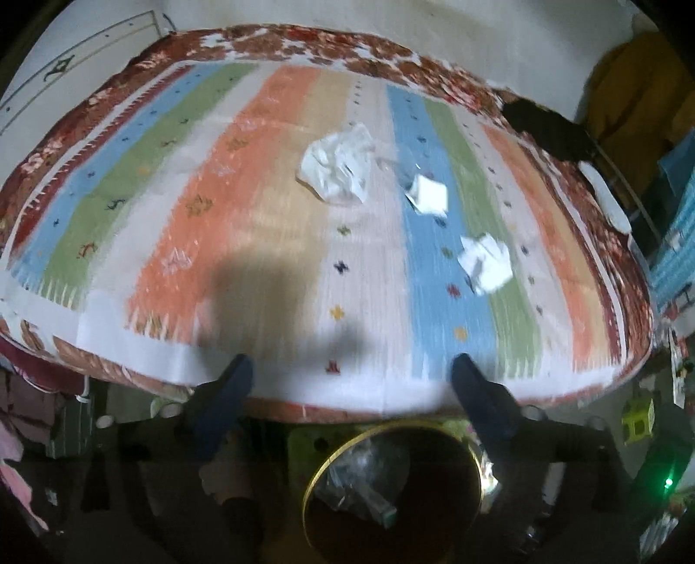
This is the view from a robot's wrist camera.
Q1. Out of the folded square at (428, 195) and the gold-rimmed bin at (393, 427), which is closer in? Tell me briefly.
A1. The gold-rimmed bin is closer to the camera.

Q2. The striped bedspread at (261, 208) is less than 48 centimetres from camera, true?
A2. Yes.

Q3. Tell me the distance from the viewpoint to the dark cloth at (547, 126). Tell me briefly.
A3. About 81.2 centimetres.

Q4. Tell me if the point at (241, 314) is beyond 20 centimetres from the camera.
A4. Yes.

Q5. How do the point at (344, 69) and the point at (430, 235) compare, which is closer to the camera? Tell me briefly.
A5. Going with the point at (430, 235).

